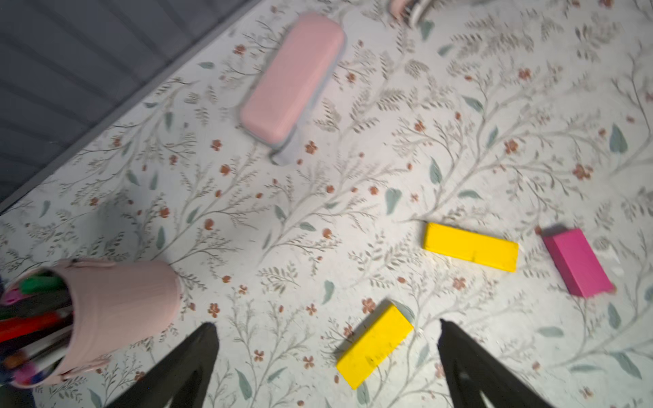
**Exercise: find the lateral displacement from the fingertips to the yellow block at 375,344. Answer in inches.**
It's 2 in to the right.

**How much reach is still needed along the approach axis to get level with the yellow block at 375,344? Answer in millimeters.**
91 mm more.

